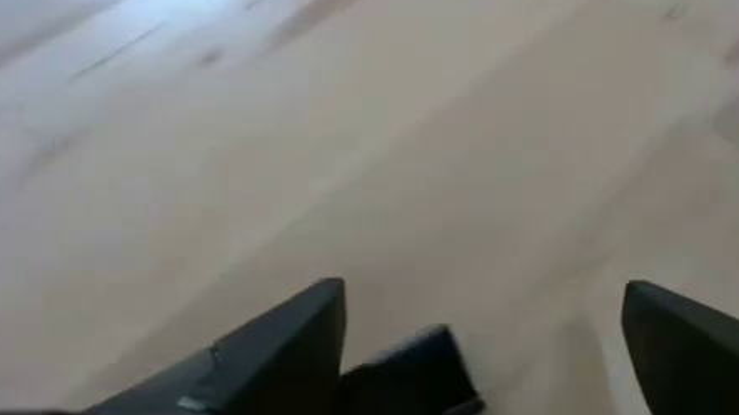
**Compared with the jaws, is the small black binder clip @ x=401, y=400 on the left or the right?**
left

